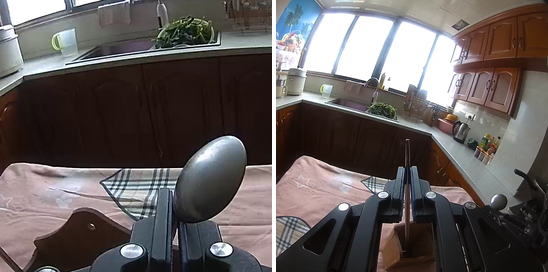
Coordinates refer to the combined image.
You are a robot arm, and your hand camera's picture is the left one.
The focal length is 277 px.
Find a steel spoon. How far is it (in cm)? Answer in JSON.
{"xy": [212, 179], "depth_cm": 9.3}
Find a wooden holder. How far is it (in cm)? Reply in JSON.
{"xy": [84, 234], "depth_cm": 20.1}
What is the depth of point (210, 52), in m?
1.16
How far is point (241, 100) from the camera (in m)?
1.24
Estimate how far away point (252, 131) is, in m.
1.30
